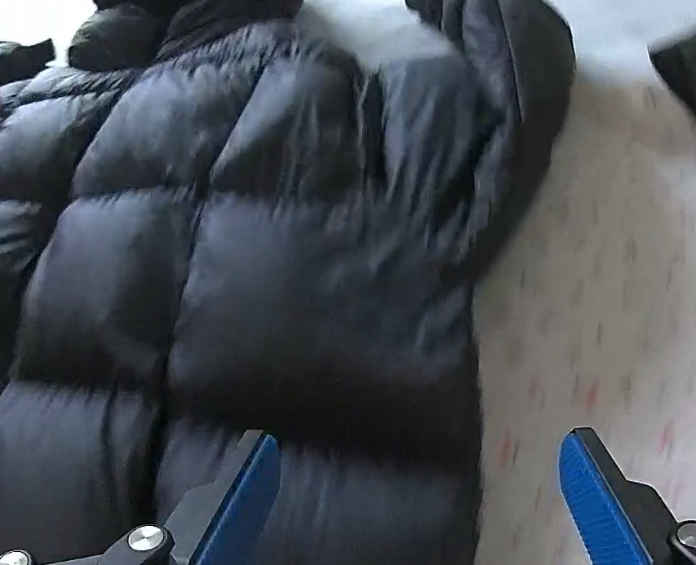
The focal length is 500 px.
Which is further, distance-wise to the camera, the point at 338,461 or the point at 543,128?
the point at 543,128

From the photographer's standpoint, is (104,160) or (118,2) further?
(118,2)

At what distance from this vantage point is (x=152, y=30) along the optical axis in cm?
44.7

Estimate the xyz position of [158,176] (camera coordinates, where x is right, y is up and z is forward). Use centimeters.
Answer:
(-13.1, 7.2, 32.1)

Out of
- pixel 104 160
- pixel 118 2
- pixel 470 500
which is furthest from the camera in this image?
pixel 118 2

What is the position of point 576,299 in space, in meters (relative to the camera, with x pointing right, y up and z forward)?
(0.151, -0.011, 0.307)

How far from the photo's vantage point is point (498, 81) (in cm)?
31.8

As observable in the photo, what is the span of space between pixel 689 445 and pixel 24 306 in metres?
0.44

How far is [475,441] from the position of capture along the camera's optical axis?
0.23 m

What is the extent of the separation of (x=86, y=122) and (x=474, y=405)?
37.8cm

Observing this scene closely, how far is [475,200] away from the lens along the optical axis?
28.7cm

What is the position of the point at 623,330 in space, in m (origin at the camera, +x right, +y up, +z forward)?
(0.181, -0.031, 0.293)

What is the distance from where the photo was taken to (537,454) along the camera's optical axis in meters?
0.26

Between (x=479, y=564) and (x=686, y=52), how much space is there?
0.49 metres

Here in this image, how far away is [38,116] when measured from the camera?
0.39 metres

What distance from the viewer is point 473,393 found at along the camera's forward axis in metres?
0.23

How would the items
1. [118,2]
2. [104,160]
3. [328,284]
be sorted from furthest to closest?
1. [118,2]
2. [104,160]
3. [328,284]

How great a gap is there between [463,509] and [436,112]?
9.61 inches

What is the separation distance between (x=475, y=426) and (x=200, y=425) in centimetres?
13.2

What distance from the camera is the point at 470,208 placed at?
0.29m

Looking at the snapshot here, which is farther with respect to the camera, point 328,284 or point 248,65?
point 248,65

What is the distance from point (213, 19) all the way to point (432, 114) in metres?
0.26

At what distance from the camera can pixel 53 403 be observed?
23.6 centimetres
